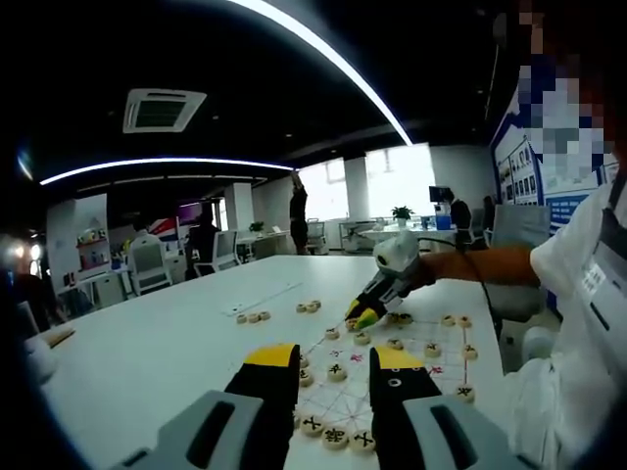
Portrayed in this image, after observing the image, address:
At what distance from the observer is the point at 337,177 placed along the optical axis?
5223 mm

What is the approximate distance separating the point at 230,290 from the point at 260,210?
658.4cm

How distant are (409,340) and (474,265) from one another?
0.705 feet

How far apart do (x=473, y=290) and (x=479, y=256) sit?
14.8 centimetres

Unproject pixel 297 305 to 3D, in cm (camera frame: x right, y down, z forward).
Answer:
(-8.2, 13.5, 52.5)

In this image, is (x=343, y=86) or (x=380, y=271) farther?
(x=343, y=86)

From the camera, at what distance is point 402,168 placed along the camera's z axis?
14.154 feet

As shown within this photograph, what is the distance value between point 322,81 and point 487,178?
3.810m

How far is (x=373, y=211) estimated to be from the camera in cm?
483.2

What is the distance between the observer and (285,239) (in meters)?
4.365

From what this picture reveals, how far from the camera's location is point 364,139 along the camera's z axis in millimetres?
4259

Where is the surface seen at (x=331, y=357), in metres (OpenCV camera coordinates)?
(0.005, 0.164, 0.297)

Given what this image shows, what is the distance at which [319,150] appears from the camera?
4.769 meters

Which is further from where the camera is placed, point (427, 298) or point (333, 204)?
point (333, 204)

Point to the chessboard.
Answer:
(412, 350)

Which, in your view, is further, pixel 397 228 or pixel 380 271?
pixel 397 228

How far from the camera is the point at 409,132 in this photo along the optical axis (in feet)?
11.998

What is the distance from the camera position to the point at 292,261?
1109 millimetres
